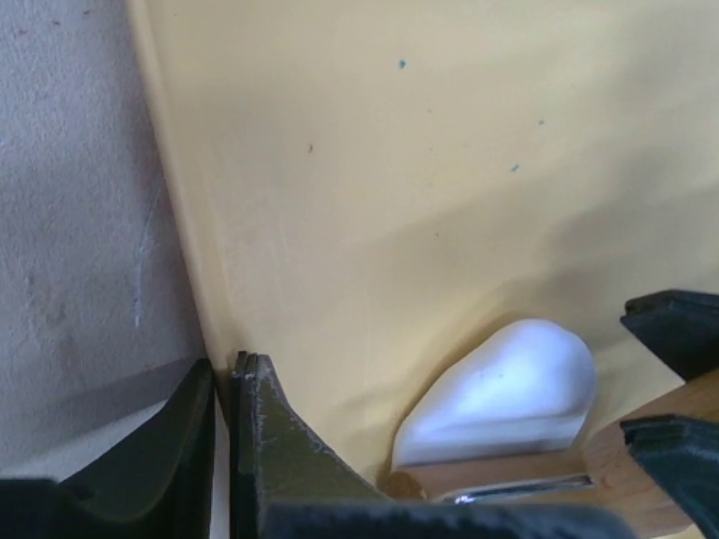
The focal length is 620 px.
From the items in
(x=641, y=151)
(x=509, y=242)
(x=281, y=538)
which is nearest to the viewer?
(x=281, y=538)

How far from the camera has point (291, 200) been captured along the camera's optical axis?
143 mm

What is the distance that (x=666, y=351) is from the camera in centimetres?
16.6

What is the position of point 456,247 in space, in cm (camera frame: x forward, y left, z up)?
(17.7, -2.6, 0.6)

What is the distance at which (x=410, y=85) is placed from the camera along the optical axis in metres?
0.15

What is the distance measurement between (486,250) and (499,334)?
0.03 metres

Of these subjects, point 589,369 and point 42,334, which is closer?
point 42,334

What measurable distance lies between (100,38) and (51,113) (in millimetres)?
17

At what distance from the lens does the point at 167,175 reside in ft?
0.41

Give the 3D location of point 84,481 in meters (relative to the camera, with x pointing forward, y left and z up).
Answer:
(0.074, 0.034, -0.027)

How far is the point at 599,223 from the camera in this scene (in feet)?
0.68

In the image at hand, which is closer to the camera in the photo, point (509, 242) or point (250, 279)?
point (250, 279)

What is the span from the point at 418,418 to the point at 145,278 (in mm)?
94

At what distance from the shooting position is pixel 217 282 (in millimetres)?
140

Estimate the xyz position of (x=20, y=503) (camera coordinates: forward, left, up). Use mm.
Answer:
(31, 18, -13)

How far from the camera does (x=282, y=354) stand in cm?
15.6

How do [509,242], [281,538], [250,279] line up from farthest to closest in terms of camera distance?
[509,242] → [250,279] → [281,538]

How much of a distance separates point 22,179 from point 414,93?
9.1cm

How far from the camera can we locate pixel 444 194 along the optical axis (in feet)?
0.55

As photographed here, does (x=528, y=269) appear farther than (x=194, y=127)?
Yes

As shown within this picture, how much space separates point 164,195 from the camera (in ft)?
0.42

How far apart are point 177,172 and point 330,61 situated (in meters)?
0.04
